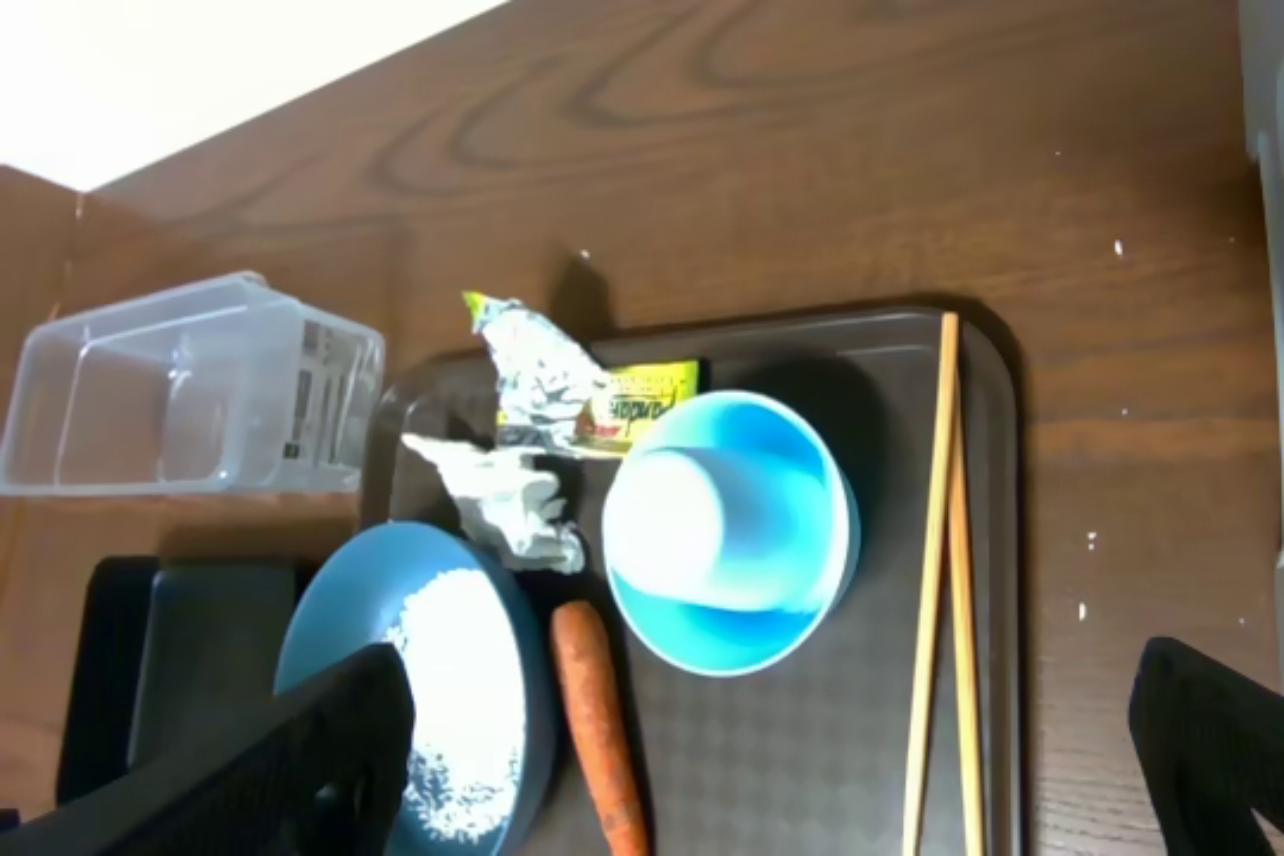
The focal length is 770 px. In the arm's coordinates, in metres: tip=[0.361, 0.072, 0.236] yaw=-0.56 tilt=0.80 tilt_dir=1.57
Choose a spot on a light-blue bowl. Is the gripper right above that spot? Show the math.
Light-blue bowl: pixel (393, 557)
Spot straight below the gripper: (1052, 634)
Offset right in the image ≈ -0.356 m
Offset up in the image ≈ 0.035 m
Image right, in the arm's axes = (cos(yaw), sin(yaw)) = (cos(-0.56), sin(-0.56)) = (0.847, -0.531)
Image up, in the arm's axes = (-sin(yaw), cos(yaw)) = (0.531, 0.847)
Move = offset right × image right + offset up × image up = -0.356 × (0.847, -0.531) + 0.035 × (0.531, 0.847) = (-0.283, 0.219) m
Target = tip + move = (0.361, 0.072) + (-0.283, 0.219) = (0.078, 0.291) m
Distance to move = √((-0.283)² + 0.219²) = 0.358 m
Lined up (within 0.02 m)? 0.358 ≥ 0.02, so no
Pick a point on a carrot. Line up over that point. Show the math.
Carrot: pixel (583, 662)
Spot straight below the gripper: (1052, 634)
Offset right in the image ≈ -0.213 m
Offset up in the image ≈ -0.018 m
Image right, in the arm's axes = (cos(yaw), sin(yaw)) = (cos(-0.56), sin(-0.56)) = (0.847, -0.531)
Image up, in the arm's axes = (-sin(yaw), cos(yaw)) = (0.531, 0.847)
Move = offset right × image right + offset up × image up = -0.213 × (0.847, -0.531) + (-0.018) × (0.531, 0.847) = (-0.190, 0.098) m
Target = tip + move = (0.361, 0.072) + (-0.190, 0.098) = (0.171, 0.170) m
Distance to move = √((-0.190)² + 0.098²) = 0.214 m
Already lined up (within 0.02 m)? 0.214 ≥ 0.02, so no
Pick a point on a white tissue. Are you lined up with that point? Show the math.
White tissue: pixel (505, 491)
Spot straight below the gripper: (1052, 634)
Offset right in the image ≈ -0.278 m
Offset up in the image ≈ 0.071 m
Image right, in the arm's axes = (cos(yaw), sin(yaw)) = (cos(-0.56), sin(-0.56)) = (0.847, -0.531)
Image up, in the arm's axes = (-sin(yaw), cos(yaw)) = (0.531, 0.847)
Move = offset right × image right + offset up × image up = -0.278 × (0.847, -0.531) + 0.071 × (0.531, 0.847) = (-0.198, 0.208) m
Target = tip + move = (0.361, 0.072) + (-0.198, 0.208) = (0.163, 0.280) m
Distance to move = √((-0.198)² + 0.208²) = 0.287 m
Lined up (within 0.02 m)? 0.287 ≥ 0.02, so no
